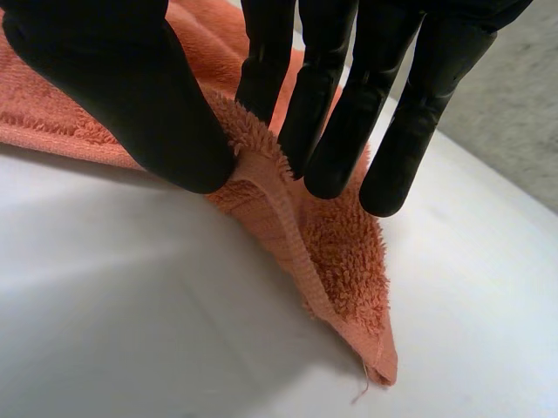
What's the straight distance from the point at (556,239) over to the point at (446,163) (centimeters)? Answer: ~14.8 centimeters.
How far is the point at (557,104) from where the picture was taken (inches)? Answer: ~17.8 inches.
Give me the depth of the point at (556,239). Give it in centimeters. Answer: ~39.1 centimeters.
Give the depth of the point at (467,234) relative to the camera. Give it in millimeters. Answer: ~325 millimeters.
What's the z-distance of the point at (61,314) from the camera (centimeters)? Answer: ~15.1 centimeters.
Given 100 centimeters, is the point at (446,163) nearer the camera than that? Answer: Yes.
